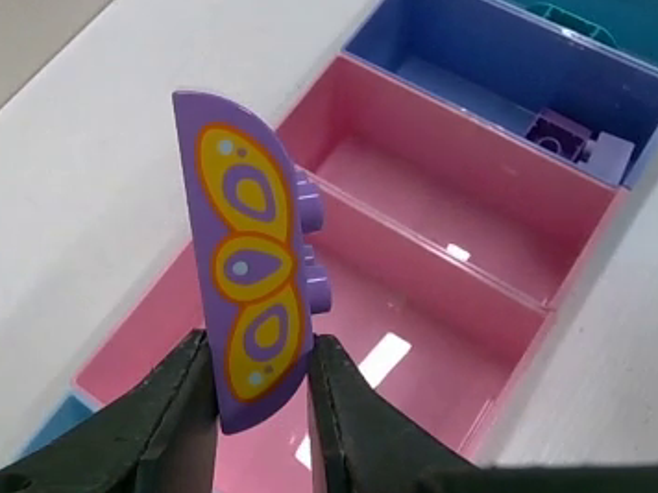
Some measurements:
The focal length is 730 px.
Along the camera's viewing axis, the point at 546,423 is 38 centimetres out.
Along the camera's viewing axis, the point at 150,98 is 48 centimetres out.
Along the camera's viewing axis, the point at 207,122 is 12 centimetres out.
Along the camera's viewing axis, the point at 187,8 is 51 centimetres out.
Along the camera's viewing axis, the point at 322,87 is 40 centimetres out.
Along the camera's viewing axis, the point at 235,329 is 13 centimetres out.
